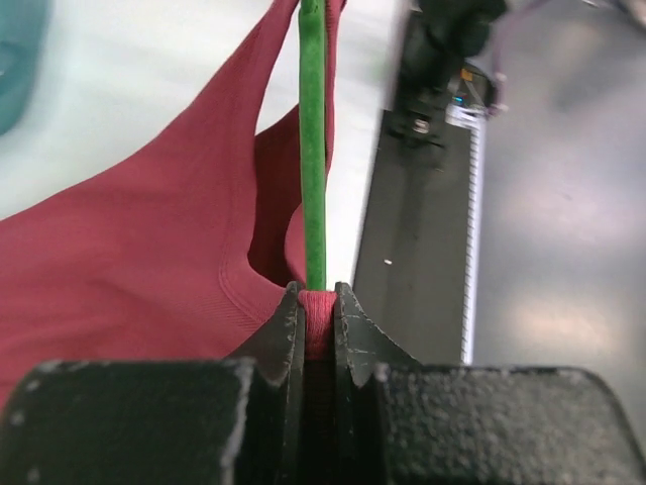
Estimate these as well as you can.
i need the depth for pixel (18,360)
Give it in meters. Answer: Close to 0.29 m.
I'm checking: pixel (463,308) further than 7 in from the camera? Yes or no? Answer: Yes.
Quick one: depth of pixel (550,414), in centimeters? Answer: The depth is 3 cm.
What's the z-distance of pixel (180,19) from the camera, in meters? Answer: It's about 0.45 m away.
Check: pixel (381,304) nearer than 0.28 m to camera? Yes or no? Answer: No.
